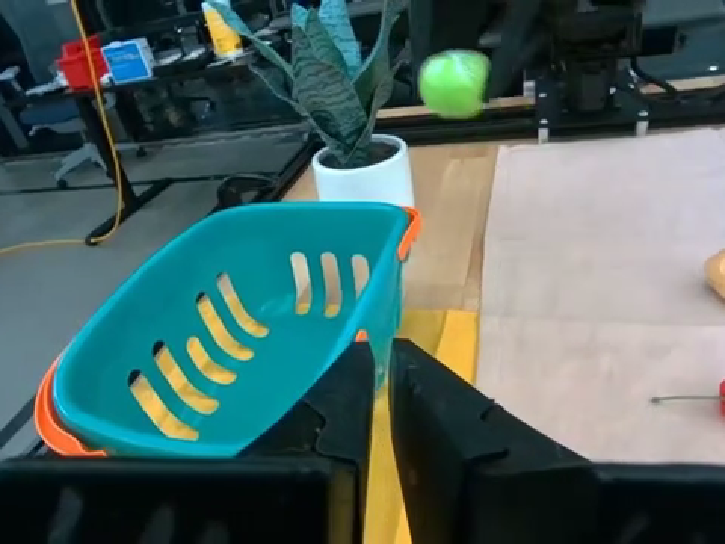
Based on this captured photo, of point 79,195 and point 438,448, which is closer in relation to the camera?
point 438,448

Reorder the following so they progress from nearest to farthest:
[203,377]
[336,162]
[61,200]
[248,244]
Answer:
[203,377] → [248,244] → [336,162] → [61,200]

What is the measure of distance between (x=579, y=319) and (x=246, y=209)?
256 millimetres

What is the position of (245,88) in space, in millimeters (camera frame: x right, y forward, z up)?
(-844, 3469, 1317)

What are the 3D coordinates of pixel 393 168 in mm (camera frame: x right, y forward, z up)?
(29, 478, 100)

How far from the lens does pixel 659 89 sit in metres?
0.618

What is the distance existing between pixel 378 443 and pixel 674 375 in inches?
7.08

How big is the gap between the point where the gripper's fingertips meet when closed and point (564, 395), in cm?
22.7

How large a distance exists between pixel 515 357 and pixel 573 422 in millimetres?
58

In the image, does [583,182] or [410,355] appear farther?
[583,182]

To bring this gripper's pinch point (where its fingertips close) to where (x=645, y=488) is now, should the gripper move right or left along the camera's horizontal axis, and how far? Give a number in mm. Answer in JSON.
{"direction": "right", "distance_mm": 16}

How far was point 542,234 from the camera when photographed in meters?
0.443

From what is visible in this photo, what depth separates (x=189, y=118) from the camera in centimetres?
359.7

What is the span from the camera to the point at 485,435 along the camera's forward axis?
0.064m

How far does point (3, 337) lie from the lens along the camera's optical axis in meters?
1.968

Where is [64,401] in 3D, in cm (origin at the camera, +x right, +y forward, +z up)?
(-14.7, 23.1, -6.4)

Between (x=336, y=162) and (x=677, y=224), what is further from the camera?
(x=336, y=162)

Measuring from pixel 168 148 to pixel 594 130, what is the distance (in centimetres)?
366.9

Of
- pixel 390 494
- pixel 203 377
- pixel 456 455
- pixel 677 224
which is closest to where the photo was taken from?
pixel 456 455

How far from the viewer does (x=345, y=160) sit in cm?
49.7

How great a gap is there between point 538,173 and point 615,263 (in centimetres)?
18.1

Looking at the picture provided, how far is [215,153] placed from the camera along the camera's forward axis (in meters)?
3.424

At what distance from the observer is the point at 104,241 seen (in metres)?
2.562

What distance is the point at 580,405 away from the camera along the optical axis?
290 millimetres

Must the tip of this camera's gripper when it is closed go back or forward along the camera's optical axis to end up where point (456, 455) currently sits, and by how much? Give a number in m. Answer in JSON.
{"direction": "back", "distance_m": 0.048}

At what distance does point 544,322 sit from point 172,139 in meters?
3.866

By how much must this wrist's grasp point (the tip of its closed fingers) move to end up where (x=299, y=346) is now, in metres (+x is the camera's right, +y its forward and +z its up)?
(-0.053, 0.263, -0.037)
